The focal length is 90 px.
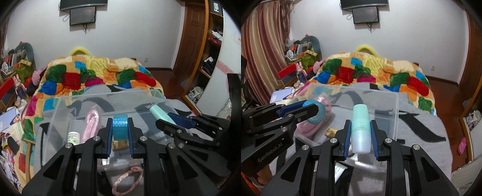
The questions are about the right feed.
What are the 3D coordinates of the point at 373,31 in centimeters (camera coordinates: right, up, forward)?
(23.4, 109.1, 118.3)

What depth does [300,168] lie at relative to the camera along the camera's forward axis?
41 mm

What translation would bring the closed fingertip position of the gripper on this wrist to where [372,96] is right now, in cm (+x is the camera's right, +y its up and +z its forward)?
(2.9, 4.7, 8.7)

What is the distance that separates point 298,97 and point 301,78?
93.3 centimetres

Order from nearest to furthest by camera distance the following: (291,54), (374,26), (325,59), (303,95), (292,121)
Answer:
(292,121), (303,95), (325,59), (374,26), (291,54)

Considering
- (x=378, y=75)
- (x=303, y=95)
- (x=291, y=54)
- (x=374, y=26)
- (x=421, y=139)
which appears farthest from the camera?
(x=291, y=54)

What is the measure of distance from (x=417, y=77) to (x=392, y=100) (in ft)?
1.719

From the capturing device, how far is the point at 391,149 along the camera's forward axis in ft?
0.214

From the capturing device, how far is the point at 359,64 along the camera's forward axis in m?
0.699

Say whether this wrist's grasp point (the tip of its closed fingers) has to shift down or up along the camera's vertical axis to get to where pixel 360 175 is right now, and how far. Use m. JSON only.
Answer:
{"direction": "down", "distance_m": 0.101}

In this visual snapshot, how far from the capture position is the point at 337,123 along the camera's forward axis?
0.233 meters

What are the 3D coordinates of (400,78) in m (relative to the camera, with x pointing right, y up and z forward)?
(0.279, 0.149, 0.572)

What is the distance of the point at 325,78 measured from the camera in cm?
62.0

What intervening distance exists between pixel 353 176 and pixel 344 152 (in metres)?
0.115

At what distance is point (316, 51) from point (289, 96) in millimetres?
1185

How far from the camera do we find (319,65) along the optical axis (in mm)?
852

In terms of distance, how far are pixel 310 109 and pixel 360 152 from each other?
8.8 centimetres

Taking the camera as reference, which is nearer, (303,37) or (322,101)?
(322,101)

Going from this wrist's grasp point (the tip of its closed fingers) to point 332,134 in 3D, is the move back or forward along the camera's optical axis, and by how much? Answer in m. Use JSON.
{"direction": "forward", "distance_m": 0.062}

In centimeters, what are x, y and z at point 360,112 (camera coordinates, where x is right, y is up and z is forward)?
(0.1, -1.7, 12.6)

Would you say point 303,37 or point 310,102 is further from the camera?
point 303,37

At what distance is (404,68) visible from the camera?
2.014ft

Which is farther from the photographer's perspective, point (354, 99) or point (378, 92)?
point (354, 99)

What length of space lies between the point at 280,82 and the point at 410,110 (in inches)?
51.58

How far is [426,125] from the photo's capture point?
7.62 inches

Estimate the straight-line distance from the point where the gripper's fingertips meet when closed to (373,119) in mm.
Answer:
112

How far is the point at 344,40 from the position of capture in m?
1.379
